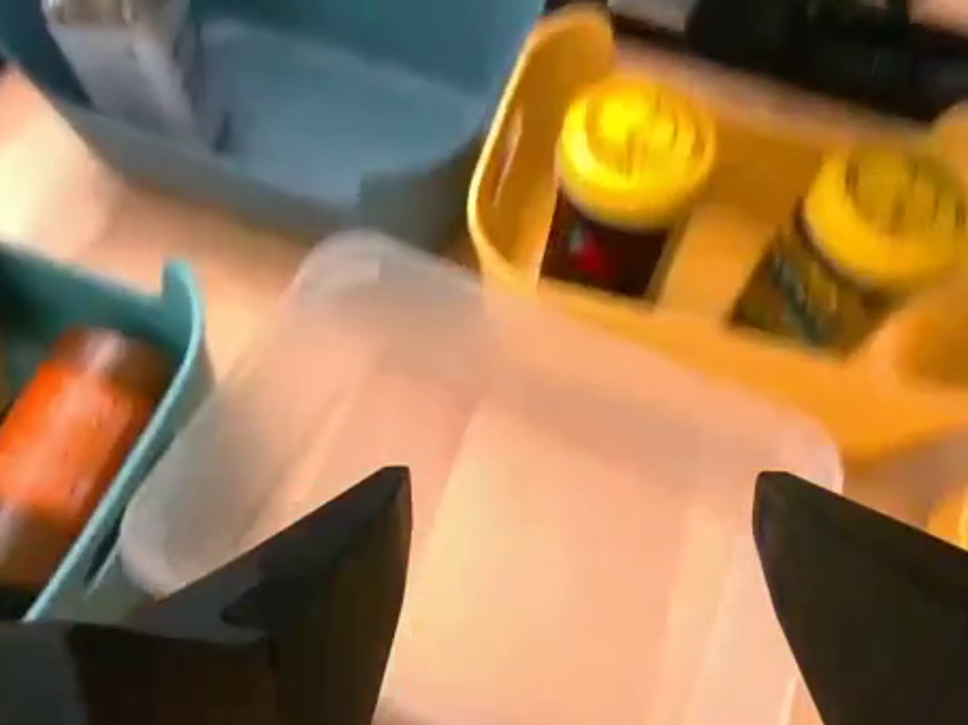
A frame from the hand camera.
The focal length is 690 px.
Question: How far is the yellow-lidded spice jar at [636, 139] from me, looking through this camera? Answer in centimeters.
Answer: approx. 21.1 centimeters

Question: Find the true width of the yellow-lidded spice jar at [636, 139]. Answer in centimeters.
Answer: approx. 4.4 centimeters

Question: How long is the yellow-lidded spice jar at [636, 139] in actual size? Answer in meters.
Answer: approx. 0.068 meters

